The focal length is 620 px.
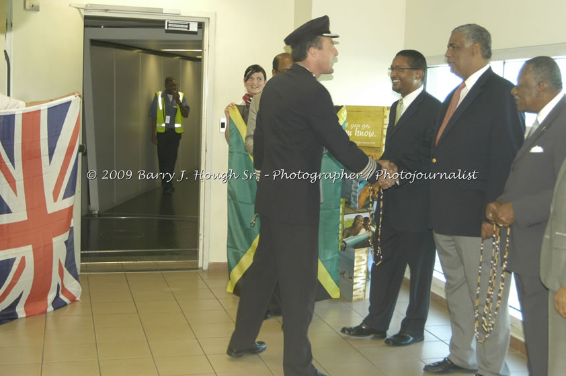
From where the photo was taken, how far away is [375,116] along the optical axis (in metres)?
4.85

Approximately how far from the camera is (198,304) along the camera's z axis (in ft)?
15.8

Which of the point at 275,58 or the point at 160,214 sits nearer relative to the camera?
the point at 275,58

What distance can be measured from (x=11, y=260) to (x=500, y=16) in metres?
3.67

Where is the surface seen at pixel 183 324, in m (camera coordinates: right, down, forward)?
(-0.69, 0.95, 4.33)

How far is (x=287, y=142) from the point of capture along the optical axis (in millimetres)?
3220

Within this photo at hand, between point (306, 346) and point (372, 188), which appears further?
point (372, 188)

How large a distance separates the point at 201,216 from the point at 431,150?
2.87 m

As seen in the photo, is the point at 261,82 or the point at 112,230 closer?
the point at 261,82

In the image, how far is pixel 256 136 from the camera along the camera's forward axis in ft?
12.1

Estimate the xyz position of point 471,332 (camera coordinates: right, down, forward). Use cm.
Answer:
(106, 81, 352)

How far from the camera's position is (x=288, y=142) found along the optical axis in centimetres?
322

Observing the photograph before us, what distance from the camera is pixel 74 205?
506 centimetres

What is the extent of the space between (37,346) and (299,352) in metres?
1.67

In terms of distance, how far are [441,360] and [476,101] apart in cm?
153

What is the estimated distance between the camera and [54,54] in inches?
199

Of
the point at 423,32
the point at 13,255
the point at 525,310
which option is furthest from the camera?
the point at 423,32

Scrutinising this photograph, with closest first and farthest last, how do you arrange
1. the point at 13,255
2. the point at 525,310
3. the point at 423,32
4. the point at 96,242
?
the point at 525,310, the point at 13,255, the point at 423,32, the point at 96,242

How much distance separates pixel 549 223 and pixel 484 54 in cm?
123

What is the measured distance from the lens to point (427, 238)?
4.06m

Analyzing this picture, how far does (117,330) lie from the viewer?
4169mm

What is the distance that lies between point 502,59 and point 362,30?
1.68 m

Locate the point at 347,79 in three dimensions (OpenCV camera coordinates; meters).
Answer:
(0.58, -0.98, 5.58)
